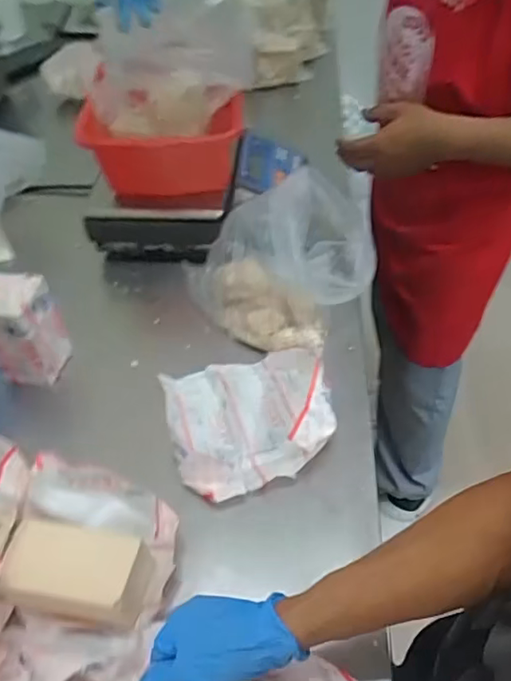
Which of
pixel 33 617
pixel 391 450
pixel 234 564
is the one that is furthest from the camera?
pixel 391 450

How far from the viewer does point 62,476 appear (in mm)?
554

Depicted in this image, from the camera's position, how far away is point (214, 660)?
0.395 metres

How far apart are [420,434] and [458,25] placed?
0.774m

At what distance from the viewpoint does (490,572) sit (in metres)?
0.379

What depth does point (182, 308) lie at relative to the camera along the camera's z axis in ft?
2.744

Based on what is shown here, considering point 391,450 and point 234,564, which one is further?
point 391,450

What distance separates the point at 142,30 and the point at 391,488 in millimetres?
996

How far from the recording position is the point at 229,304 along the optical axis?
2.664ft

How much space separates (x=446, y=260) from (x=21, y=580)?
32.78 inches

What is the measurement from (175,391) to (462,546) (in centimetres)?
41.5

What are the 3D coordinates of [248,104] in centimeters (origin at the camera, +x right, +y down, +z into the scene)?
(-1.1, -49.2, 127.9)

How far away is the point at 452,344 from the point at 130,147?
698 mm

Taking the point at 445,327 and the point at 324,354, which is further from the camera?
the point at 445,327

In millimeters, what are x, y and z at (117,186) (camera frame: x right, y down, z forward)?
(-187, -208, 835)

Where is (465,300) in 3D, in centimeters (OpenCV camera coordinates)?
(39.9, -7.5, 107.1)

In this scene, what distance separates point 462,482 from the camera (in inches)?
94.27

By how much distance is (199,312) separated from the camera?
2.707 feet

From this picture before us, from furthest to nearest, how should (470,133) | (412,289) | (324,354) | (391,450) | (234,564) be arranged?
(391,450) → (412,289) → (470,133) → (324,354) → (234,564)

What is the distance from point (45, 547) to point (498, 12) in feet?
2.837

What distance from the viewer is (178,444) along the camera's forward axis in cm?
62.8

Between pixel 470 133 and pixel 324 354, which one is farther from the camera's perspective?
pixel 470 133

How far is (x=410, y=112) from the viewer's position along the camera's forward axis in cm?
79.7
